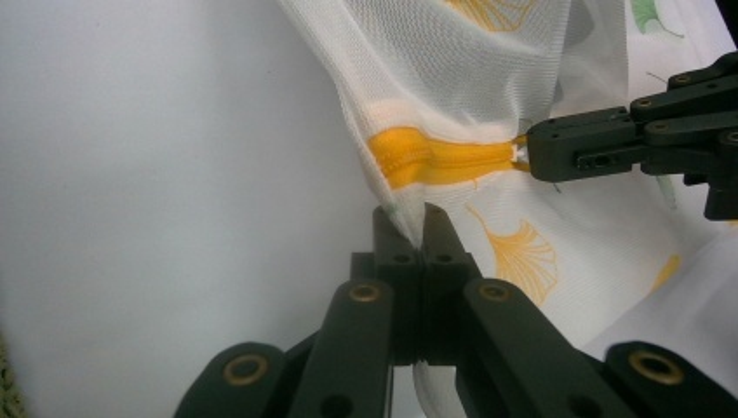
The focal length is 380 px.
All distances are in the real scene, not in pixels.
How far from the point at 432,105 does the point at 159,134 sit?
0.11 metres

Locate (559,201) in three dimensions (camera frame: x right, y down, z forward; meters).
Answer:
(0.104, -0.004, 0.205)

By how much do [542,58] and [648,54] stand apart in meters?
0.19

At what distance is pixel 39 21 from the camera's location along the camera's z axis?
0.444 feet

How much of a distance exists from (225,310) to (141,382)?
0.04 m

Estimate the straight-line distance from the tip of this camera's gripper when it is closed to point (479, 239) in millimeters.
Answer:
79

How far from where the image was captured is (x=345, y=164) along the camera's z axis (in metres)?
0.17

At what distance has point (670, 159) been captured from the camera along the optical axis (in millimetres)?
150

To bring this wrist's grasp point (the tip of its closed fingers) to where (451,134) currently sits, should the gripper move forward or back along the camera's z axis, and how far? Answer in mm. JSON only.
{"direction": "forward", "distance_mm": 47}

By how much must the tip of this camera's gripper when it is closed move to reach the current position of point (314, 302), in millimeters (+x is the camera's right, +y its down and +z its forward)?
(-32, 31, 44)

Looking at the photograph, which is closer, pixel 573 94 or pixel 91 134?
pixel 91 134

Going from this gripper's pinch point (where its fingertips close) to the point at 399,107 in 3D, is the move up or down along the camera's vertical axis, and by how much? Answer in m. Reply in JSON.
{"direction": "up", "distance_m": 0.039}

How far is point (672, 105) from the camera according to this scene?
15.6 centimetres

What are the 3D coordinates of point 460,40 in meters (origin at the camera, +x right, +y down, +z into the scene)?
(0.032, -0.059, 0.133)

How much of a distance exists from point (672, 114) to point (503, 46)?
7.9cm

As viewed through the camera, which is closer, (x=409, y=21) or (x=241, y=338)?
(x=409, y=21)

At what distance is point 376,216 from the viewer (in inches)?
4.51

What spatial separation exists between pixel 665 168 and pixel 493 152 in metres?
0.07

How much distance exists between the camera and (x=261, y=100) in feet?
0.53

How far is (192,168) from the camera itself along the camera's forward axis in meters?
0.15

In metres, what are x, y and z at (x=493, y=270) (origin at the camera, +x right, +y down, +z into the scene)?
(0.059, 0.029, 0.179)

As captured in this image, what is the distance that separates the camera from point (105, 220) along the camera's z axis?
13.3 cm

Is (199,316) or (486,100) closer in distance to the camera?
(199,316)

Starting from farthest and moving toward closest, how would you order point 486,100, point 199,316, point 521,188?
1. point 521,188
2. point 486,100
3. point 199,316

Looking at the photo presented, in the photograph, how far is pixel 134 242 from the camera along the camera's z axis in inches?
5.33

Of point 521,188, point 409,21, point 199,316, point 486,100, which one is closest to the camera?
point 409,21

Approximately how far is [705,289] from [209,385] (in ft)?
1.10
